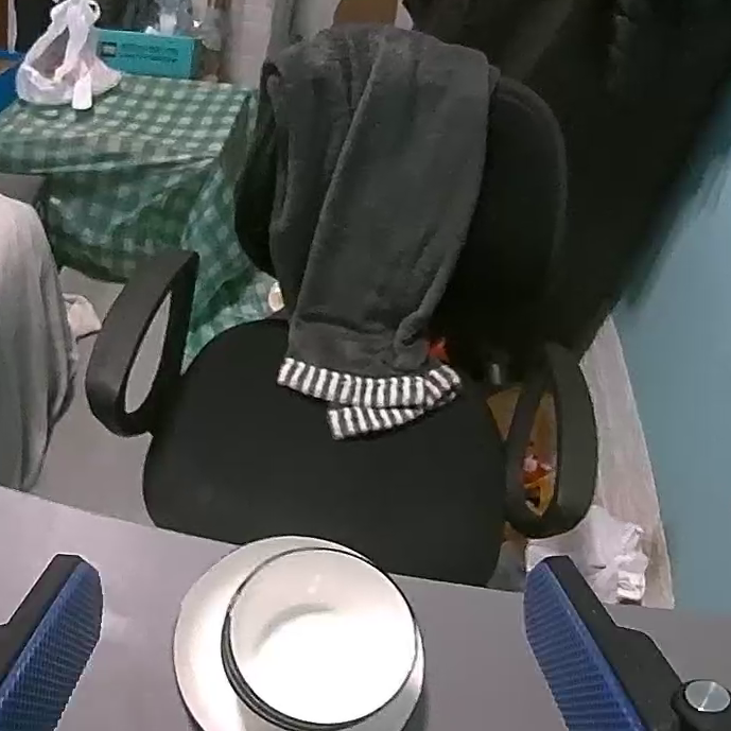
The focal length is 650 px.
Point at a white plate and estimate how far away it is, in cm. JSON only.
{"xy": [228, 723], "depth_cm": 35.8}
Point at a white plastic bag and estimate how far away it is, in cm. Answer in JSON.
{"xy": [63, 67], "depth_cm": 144.5}
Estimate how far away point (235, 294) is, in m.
1.56
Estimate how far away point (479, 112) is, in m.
0.72
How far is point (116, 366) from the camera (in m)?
0.66
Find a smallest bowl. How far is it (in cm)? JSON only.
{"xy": [316, 637], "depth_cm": 34.2}
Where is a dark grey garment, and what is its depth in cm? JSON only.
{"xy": [381, 115], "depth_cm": 73.4}
